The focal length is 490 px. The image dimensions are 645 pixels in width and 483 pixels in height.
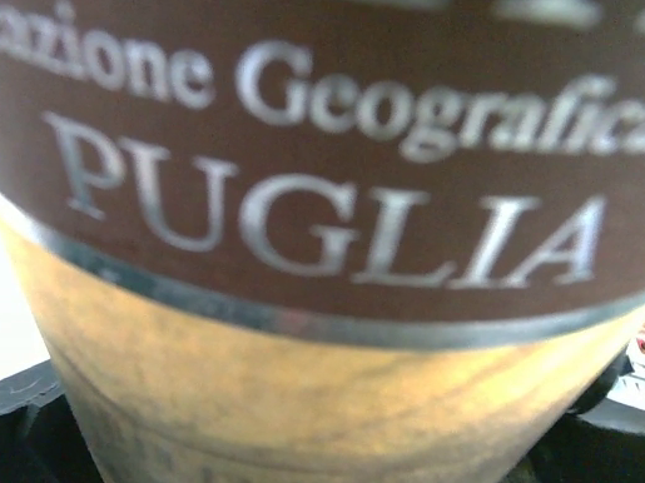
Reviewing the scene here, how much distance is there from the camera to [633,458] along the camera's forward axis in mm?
34

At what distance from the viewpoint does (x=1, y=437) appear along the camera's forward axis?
0.101 feet

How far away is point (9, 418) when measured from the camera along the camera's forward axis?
3.2 cm

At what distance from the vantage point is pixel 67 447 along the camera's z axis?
0.031 m
